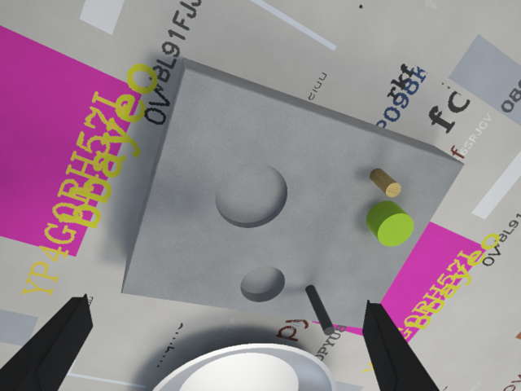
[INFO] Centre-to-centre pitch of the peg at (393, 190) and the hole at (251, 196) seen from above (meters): 0.062
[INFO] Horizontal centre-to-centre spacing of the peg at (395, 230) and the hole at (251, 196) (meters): 0.072
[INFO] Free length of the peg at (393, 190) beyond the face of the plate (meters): 0.017
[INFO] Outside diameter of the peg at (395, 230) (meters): 0.019
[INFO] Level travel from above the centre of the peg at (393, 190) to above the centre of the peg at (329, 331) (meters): 0.073
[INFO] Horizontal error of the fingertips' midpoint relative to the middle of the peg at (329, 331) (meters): 0.076
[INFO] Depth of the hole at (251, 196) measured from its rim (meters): 0.005
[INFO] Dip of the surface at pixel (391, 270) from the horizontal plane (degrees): 0
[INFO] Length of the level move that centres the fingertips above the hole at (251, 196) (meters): 0.021
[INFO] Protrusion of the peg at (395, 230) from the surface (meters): 0.013
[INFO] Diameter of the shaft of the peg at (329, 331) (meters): 0.006
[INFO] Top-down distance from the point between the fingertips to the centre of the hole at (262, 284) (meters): 0.054
